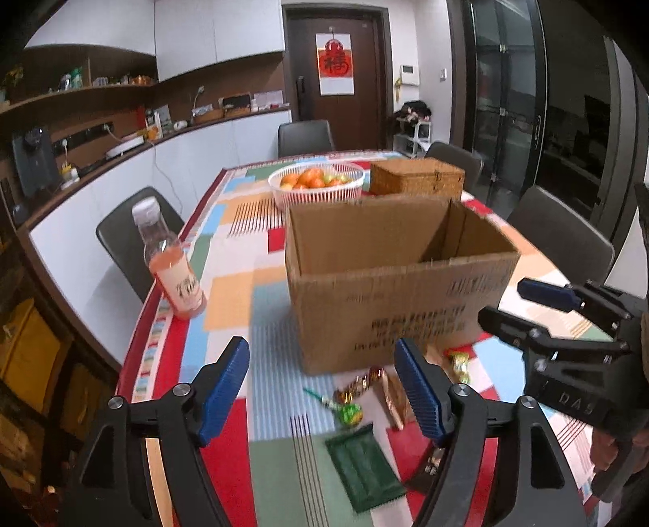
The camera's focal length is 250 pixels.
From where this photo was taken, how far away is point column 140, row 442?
5.3 cm
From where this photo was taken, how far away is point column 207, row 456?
19.0 cm
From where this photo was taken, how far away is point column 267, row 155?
183.8 cm
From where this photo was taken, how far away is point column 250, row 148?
177.1 cm
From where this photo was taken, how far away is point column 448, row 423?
5.9 cm
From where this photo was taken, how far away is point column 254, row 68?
159.0 cm
